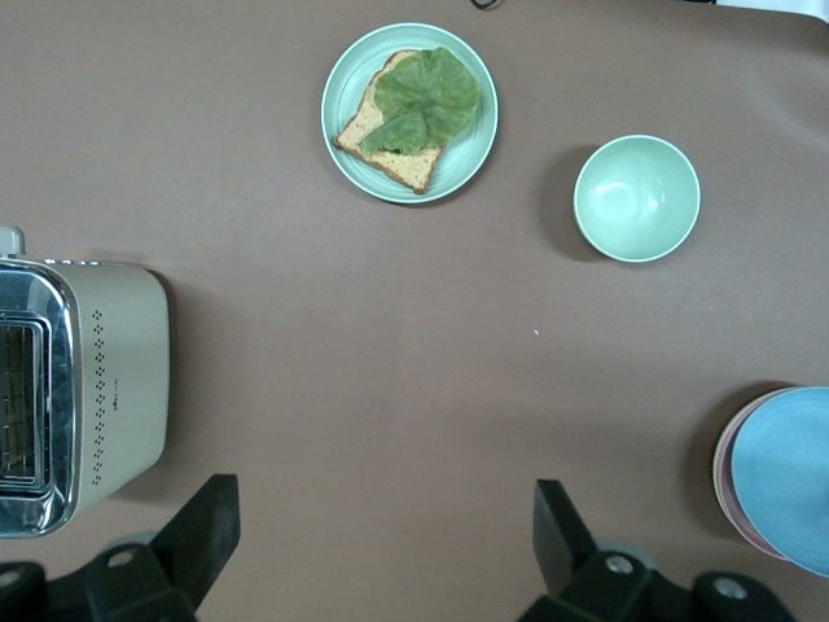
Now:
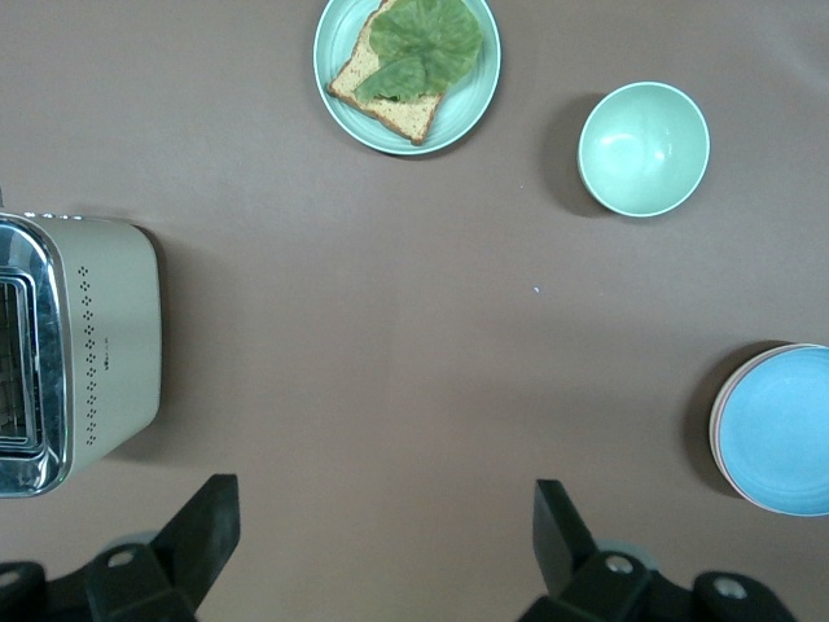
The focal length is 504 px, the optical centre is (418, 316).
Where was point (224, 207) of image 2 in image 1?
[234, 253]
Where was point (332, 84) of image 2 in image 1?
[338, 138]
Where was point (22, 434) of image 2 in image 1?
[30, 474]
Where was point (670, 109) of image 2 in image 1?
[661, 160]
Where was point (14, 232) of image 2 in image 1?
[34, 278]
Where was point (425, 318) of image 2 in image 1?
[427, 360]
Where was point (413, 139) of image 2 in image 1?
[415, 188]
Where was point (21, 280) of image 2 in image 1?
[38, 324]
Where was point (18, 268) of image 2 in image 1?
[36, 313]
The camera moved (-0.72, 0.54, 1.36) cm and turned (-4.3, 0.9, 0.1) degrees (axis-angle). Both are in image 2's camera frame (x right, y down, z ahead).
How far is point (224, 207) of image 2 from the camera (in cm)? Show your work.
Same point in image 1: (234, 253)
Lens distortion: small
Corrected for the turn = (234, 253) rotated by (4.3, -0.9, -0.1) degrees = (222, 214)
Parallax in y = 214 - 207 = 7 px, too small to triangulate
Estimated depth ~ 57.3 cm
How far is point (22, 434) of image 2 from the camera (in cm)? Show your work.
Same point in image 1: (30, 474)
Lens distortion: small
Corrected for the turn = (30, 474) rotated by (4.3, -0.9, -0.1) degrees = (26, 436)
Parallax in x = 26 - 22 = 4 px, too small to triangulate
Estimated depth ~ 44.6 cm
